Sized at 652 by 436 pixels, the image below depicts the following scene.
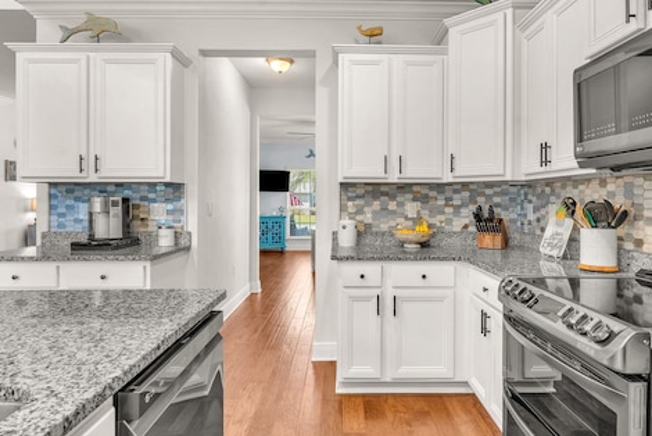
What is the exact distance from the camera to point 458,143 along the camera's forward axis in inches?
119

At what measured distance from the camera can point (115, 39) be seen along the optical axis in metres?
3.58

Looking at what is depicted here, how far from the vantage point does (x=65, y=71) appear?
323 centimetres

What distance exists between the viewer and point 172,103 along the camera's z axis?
3.30 metres

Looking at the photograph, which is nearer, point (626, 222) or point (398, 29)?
point (626, 222)

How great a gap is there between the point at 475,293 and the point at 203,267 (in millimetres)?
2180

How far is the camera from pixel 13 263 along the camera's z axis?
2.99 m

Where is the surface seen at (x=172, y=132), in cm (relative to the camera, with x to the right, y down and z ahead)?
(-108, -61, 333)

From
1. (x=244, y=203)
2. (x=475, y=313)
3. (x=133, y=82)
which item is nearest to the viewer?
(x=475, y=313)

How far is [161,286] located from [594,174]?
2.66 meters

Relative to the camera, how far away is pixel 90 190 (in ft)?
12.0

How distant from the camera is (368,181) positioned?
3211mm

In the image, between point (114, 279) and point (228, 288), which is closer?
point (114, 279)

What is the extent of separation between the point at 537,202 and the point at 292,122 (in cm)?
536

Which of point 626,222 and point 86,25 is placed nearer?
point 626,222

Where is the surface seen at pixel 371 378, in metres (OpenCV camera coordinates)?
(0.28, 0.97, 2.90)

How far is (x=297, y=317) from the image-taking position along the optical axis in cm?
491

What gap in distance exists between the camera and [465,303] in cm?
277

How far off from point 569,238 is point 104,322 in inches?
92.2

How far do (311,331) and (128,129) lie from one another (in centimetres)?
235

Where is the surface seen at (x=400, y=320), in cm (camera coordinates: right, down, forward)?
(45, 61, 287)

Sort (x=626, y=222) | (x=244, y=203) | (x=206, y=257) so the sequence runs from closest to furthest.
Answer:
(x=626, y=222)
(x=206, y=257)
(x=244, y=203)

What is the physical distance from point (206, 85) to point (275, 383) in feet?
7.81
